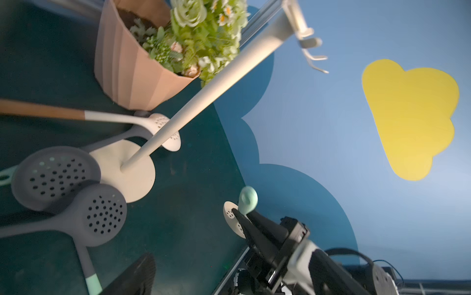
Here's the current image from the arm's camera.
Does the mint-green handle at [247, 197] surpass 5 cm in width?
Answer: No.
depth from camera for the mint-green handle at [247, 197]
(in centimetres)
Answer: 23.1
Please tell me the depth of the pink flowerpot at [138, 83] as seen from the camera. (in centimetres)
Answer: 33.4
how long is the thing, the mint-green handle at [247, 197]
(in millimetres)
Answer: 39
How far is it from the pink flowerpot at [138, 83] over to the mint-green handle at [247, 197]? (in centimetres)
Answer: 30.5
